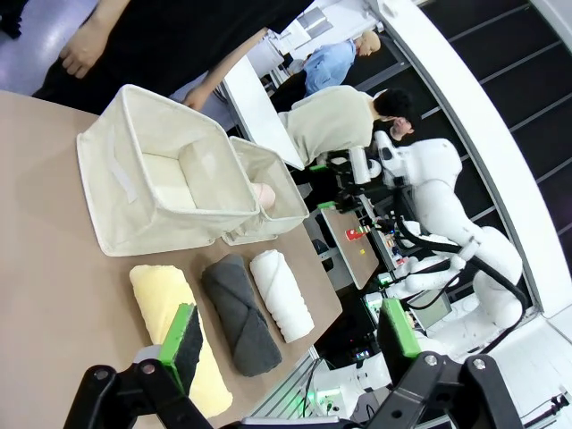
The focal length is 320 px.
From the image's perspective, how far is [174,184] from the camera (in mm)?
626

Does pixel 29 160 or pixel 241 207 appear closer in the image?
pixel 29 160

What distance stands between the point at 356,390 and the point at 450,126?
4.020 meters

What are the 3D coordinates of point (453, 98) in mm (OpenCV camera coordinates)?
(2170, -1560, 3607)

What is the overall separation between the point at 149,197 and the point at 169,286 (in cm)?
12.2

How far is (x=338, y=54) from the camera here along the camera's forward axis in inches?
77.23

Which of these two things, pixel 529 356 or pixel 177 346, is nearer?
pixel 177 346

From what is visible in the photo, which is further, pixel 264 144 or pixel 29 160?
pixel 264 144

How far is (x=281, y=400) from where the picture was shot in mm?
814

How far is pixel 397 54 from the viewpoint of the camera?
4.061 metres

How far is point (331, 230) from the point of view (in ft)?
6.720

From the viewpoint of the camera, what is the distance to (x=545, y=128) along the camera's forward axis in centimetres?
312.8

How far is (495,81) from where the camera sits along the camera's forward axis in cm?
332.2

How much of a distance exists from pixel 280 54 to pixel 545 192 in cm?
374.6

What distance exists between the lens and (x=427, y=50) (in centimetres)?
363.9

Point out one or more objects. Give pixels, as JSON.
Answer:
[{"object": "yellow towel", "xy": [171, 303]}]

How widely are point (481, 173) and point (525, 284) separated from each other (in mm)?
1729

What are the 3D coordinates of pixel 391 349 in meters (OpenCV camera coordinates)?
(0.041, 0.051, 0.115)
